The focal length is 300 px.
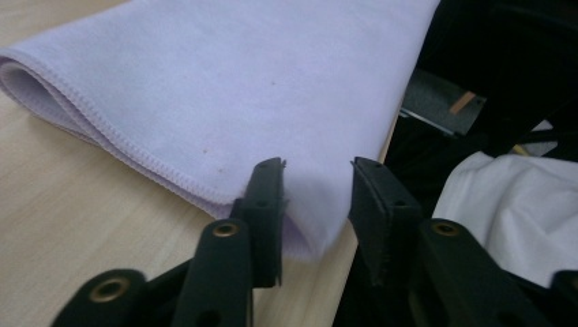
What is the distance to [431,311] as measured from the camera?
68 mm

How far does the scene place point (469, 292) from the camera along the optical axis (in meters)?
0.051

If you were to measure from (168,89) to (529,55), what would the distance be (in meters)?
0.439

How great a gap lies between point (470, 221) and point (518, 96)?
26.5 cm

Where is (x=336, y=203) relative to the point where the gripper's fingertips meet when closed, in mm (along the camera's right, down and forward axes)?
(15, 14, 44)

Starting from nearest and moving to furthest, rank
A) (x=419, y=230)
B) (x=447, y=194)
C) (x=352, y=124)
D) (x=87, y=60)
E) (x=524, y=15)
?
(x=419, y=230) → (x=87, y=60) → (x=352, y=124) → (x=447, y=194) → (x=524, y=15)

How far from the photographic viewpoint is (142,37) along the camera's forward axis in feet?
0.601

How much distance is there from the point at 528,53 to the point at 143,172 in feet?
1.528

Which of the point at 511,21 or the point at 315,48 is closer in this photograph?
the point at 315,48

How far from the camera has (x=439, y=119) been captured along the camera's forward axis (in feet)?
4.699

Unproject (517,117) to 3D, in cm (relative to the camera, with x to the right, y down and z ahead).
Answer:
(32.8, -6.6, 42.2)

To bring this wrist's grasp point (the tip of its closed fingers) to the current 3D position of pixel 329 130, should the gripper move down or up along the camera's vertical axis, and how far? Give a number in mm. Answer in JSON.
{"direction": "up", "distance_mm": 29}

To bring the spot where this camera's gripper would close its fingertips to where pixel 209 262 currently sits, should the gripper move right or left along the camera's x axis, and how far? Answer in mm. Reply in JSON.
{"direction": "left", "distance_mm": 26}

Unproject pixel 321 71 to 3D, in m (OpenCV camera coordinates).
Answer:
(0.023, -0.067, 0.216)

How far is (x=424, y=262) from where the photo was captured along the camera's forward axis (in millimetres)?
66

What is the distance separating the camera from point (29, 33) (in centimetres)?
19.1

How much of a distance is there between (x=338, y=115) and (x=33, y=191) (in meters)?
0.169

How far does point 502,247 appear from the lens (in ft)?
0.692

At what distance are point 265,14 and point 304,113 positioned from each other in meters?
0.108

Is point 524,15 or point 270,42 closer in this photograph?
point 270,42

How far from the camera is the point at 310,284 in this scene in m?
0.144

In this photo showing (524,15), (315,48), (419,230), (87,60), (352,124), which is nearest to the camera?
(419,230)

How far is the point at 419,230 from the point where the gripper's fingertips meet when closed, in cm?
4.9

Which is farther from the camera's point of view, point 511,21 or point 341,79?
point 511,21

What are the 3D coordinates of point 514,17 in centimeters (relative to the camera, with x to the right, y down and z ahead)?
(27.1, -17.7, 35.4)

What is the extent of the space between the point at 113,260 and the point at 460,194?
11.05 inches

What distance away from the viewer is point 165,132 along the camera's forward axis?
160 millimetres
